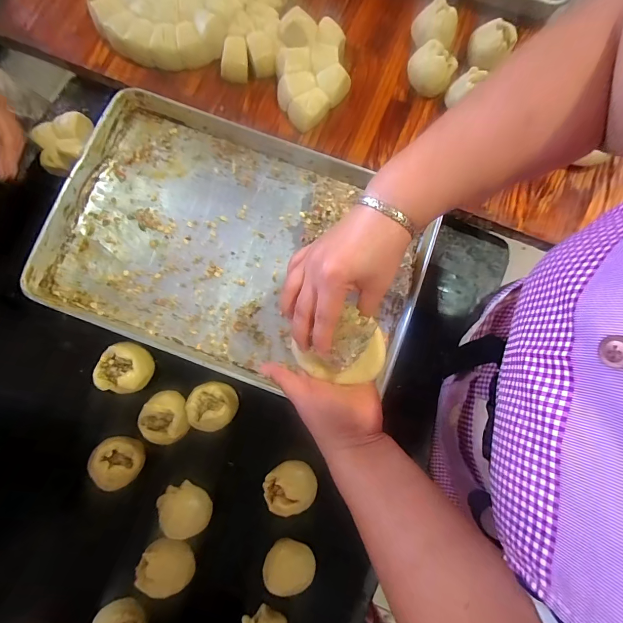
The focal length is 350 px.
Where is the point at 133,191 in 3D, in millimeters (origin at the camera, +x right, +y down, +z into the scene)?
(-319, -216, 626)

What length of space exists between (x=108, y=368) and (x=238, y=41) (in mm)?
599

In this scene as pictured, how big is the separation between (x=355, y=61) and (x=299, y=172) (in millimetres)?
240

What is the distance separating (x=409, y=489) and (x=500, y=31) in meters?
0.728

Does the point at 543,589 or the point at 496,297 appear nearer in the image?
the point at 543,589

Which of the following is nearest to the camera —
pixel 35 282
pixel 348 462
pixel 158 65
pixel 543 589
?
pixel 543 589

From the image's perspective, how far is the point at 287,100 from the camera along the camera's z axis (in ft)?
2.002

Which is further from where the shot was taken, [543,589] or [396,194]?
[396,194]

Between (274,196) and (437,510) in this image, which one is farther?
(274,196)

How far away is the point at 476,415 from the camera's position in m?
0.364

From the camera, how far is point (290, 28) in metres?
0.598

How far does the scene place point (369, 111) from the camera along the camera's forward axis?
2.119 ft

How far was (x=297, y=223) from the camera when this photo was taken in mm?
632

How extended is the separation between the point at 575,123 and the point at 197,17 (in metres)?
0.650

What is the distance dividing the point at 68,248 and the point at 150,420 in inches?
13.18

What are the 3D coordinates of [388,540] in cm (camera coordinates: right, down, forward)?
(6.3, 18.6, 28.3)

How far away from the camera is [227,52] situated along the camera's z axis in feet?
2.006

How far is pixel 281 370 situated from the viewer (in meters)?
0.357

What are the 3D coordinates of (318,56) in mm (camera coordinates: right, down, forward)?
(12, -443, 608)

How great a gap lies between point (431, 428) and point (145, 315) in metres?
0.519

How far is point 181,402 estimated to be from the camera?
548 millimetres

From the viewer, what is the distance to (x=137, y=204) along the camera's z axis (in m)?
0.625

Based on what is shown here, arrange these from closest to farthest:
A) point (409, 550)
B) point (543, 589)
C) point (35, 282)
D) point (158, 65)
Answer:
point (543, 589) → point (409, 550) → point (35, 282) → point (158, 65)
